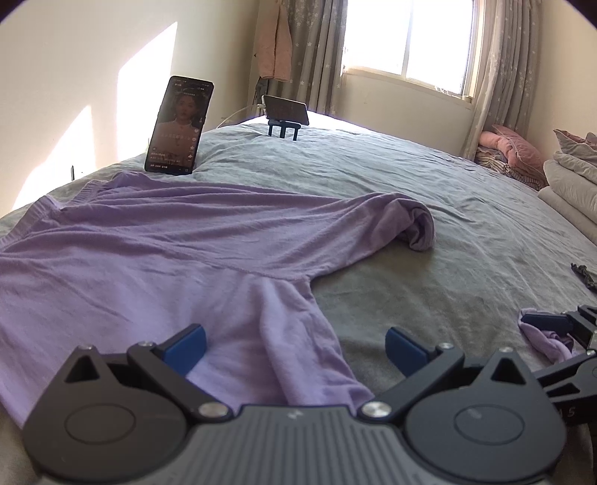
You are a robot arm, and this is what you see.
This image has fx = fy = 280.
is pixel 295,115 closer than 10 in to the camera no
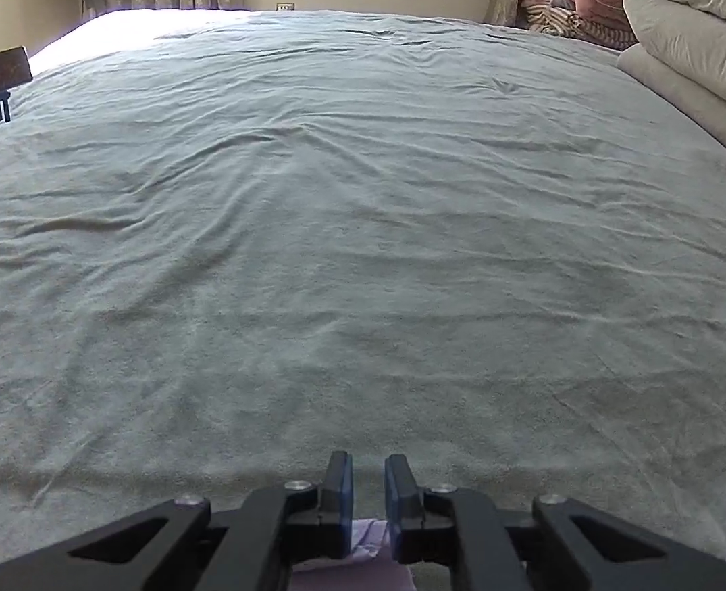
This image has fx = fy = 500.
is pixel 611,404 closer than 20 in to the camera yes
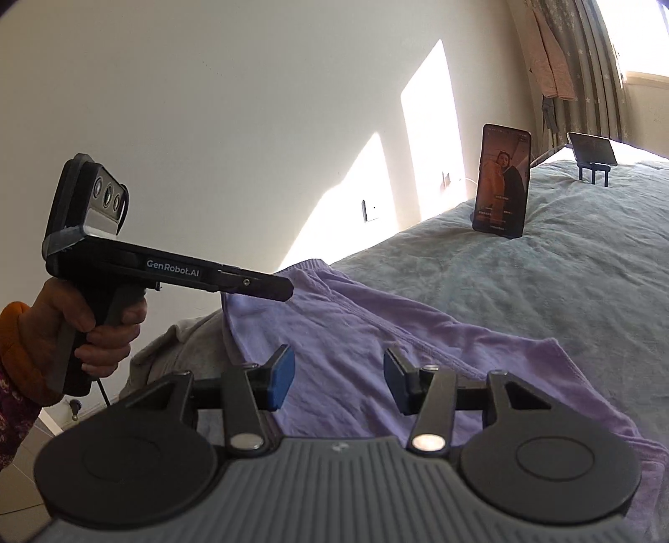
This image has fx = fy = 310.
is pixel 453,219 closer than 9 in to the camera no
